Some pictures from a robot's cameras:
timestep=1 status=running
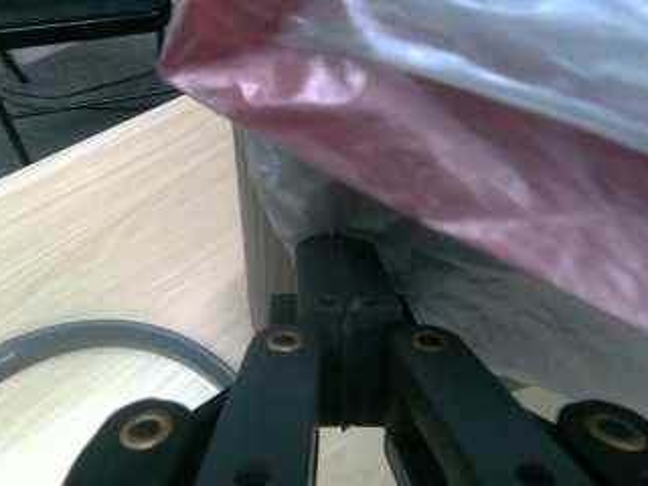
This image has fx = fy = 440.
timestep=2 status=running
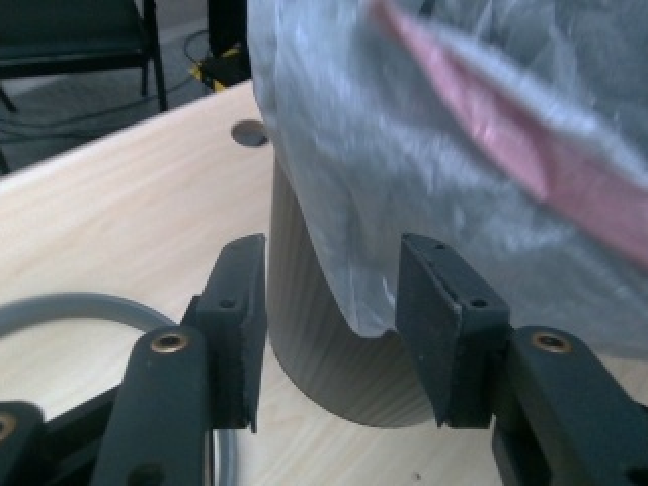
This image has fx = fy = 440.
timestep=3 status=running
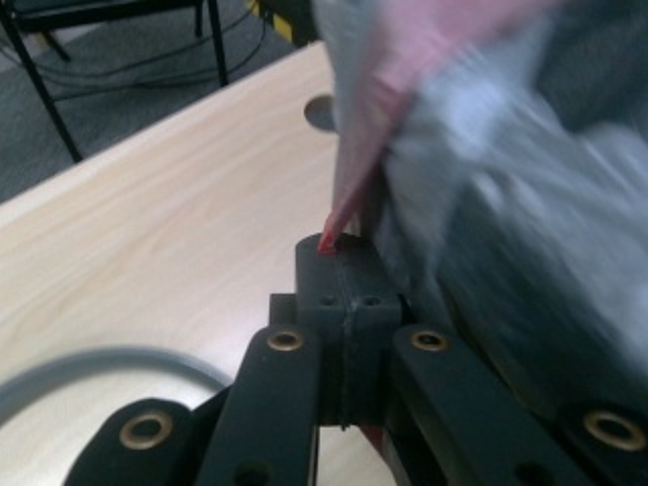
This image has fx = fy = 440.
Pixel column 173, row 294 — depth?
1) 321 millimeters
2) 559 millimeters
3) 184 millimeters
1
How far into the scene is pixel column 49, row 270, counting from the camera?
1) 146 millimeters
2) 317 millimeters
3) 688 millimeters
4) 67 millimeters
2
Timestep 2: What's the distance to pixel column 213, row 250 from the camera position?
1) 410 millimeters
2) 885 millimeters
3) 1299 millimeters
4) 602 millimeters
1
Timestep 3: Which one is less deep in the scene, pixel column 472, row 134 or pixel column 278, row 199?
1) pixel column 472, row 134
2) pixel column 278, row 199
1
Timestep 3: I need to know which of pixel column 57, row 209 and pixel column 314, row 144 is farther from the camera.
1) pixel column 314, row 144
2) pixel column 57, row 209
1
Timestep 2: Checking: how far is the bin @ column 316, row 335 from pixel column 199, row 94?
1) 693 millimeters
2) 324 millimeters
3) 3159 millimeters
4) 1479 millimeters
4
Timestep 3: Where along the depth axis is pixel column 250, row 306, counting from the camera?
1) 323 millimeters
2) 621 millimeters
1
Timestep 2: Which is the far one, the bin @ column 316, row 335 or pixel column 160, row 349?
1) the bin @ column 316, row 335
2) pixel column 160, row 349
1
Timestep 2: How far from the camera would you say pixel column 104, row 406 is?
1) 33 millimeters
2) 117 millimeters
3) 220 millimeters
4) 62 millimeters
4
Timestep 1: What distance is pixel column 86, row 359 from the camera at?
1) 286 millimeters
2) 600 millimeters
1
